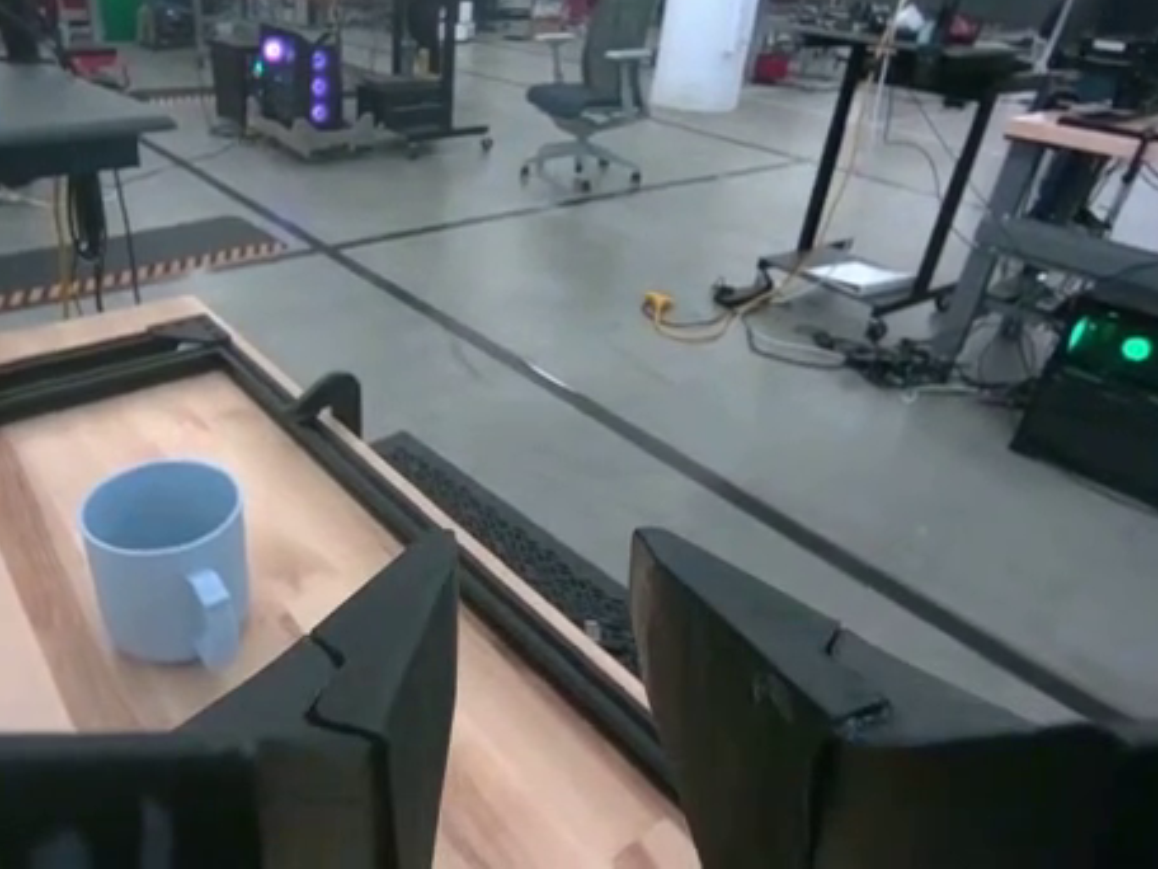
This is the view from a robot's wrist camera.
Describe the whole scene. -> A dark gripper reaches over a wooden tabletop with a black frame along its edge, where a cup with a handle stands. Beyond it is a large workspace with a grey floor marked by dark lines. Desks, an office chair, loose cables and computers with glowing lights are spread around the room.
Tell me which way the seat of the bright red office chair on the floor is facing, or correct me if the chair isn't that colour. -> The office chair isn't bright red; it is dark grey with lighter grey armrests.
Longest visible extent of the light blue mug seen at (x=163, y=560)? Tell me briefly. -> Approximately 11 centimeters.
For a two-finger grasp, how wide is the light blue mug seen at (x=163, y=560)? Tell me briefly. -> Maybe 8 centimeters.
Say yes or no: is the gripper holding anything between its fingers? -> No, the gripper is empty.
